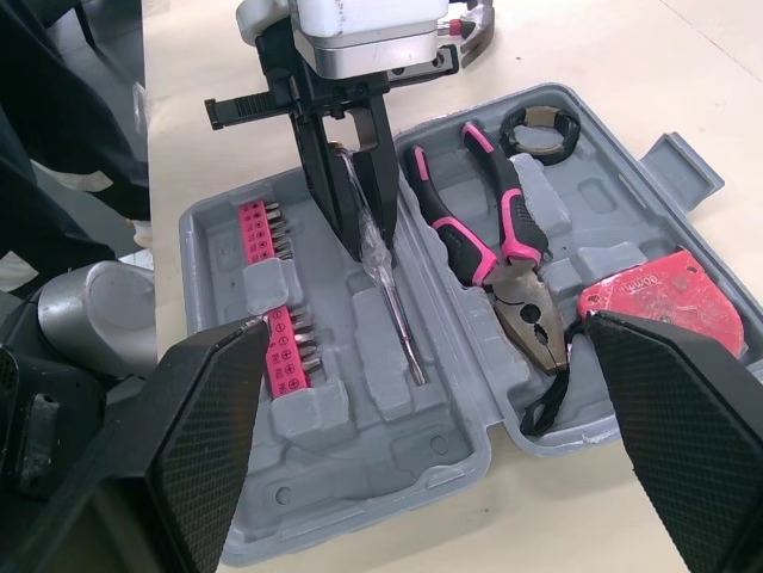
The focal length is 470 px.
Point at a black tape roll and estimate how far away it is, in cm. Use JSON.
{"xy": [541, 116], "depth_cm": 28.6}
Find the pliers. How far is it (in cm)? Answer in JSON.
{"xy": [528, 313], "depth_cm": 21.8}
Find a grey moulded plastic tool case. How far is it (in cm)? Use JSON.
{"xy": [361, 448], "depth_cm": 20.4}
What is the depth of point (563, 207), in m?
0.244
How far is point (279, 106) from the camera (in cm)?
21.5
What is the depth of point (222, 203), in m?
0.279
